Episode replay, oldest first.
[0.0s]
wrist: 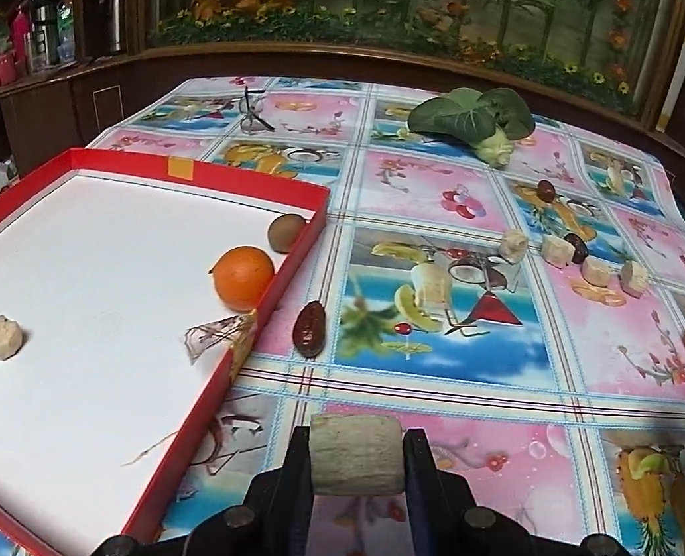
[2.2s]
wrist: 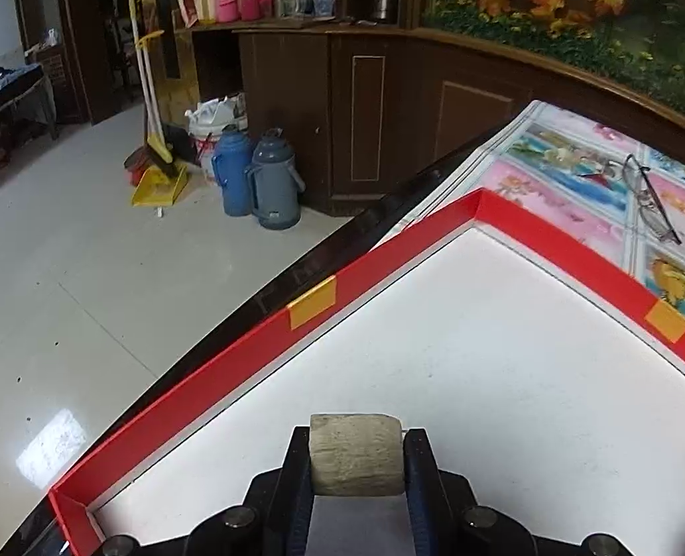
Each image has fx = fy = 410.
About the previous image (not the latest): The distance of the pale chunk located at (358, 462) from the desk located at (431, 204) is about 257 mm.
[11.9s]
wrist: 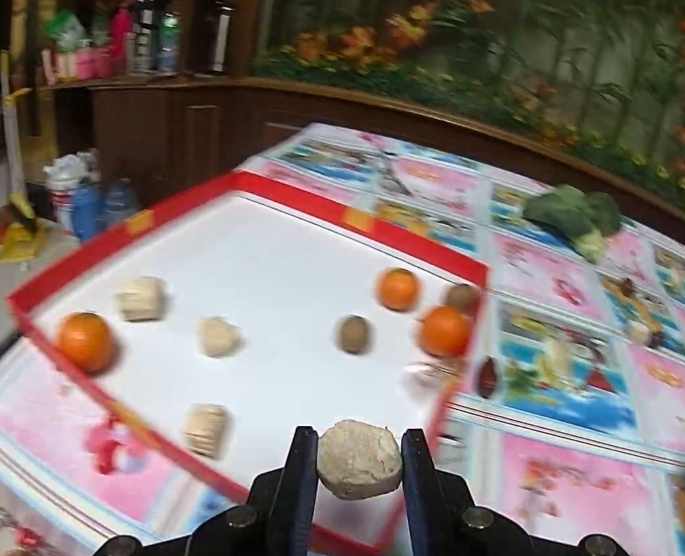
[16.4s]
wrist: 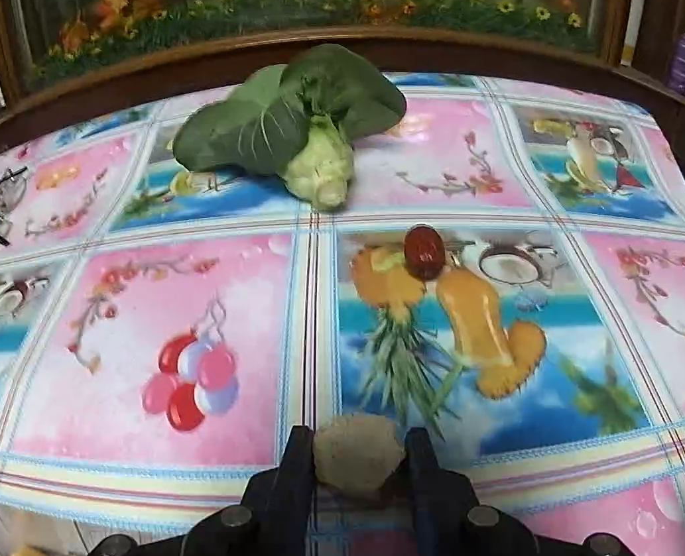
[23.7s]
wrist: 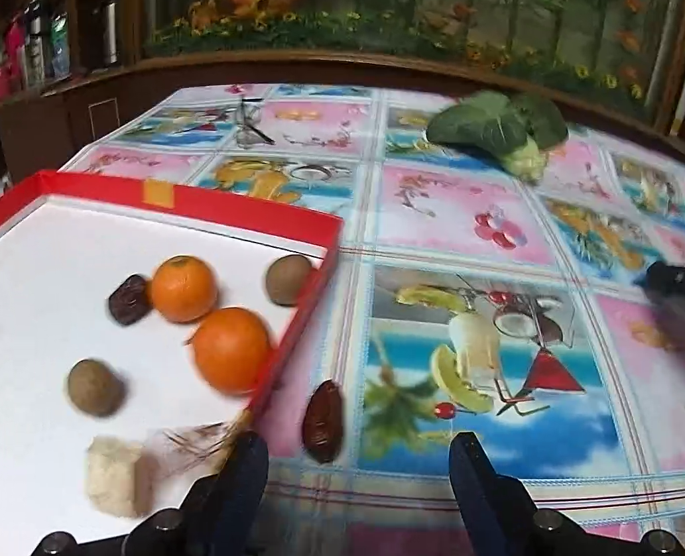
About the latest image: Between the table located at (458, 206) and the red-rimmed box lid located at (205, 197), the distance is 177 mm.
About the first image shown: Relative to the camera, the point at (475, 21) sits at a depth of 1045 mm.
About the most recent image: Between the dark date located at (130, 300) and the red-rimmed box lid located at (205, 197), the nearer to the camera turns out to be the dark date.
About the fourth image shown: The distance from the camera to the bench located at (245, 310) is 166 mm.
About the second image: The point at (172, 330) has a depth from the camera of 1159 mm.
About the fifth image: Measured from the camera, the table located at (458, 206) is 293 mm away.
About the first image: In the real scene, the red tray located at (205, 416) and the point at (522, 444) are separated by 140 mm, point to point.
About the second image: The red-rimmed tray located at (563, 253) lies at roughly 202 mm from the camera.
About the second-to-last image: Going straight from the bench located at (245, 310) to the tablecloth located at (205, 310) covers 18 mm.
